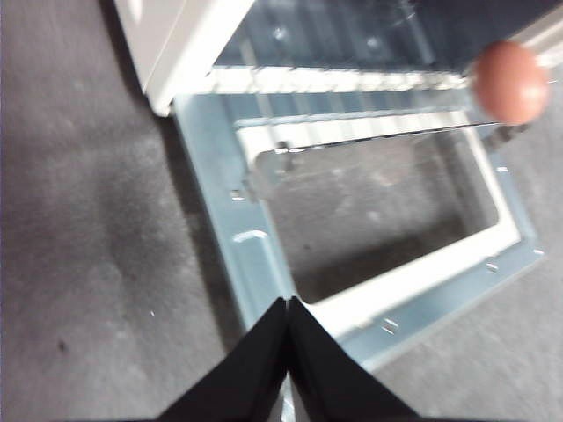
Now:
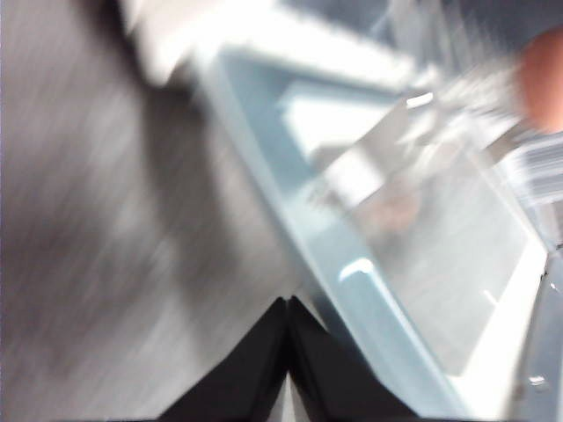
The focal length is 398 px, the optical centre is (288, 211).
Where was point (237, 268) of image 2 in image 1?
hidden
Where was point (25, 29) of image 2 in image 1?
[114, 97]
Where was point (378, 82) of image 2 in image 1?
[381, 84]
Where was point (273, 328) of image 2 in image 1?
on the gripper
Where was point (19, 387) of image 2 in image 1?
[118, 290]
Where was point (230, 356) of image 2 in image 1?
on the gripper
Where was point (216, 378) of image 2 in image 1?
on the gripper
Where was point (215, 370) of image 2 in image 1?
on the gripper
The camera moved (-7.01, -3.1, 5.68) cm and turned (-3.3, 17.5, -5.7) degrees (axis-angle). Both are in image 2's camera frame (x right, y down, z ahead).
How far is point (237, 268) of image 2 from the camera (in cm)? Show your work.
Match in image 1: hidden, so can't triangulate
Depth by eye ~ 17.9 cm
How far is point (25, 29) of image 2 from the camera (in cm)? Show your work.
Match in image 1: (114, 97)
Lens distortion: small
With the camera's turn undone = (114, 97) rotated by (3.3, -17.5, 5.7) degrees = (-48, 16)
Parallax in x = -48 - 25 = -73 px
Pixels from centre = -48 - 288 = -336 px
Depth = (focal length * move right - pixels from centre * move ahead) / parallax = (398 * (-7.01) - (-336) * 5.68) / (-73) = (-2789.98 - (-1908.48)) / (-73) = -881.5 / (-73) = 12.1 cm
